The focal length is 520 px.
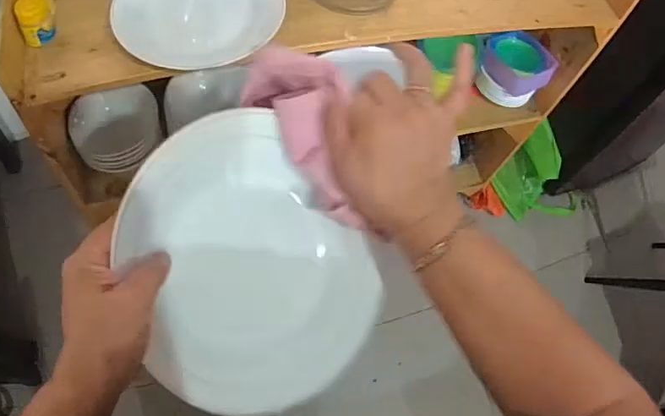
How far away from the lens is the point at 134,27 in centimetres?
60.1

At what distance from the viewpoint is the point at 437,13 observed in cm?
73.3

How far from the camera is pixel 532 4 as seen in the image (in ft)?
2.525

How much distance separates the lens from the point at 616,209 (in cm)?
162.2

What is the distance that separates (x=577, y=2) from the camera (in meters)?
0.789

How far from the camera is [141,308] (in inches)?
11.93

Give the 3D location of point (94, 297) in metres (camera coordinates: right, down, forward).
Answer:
(-0.142, 0.055, 0.286)

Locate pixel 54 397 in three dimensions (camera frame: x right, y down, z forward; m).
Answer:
(-0.163, 0.115, 0.262)

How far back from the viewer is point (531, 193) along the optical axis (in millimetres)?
1569

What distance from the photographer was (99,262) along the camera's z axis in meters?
0.300

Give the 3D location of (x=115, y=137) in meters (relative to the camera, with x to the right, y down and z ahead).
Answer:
(-0.377, -0.122, 0.847)

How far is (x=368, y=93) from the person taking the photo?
37.3cm
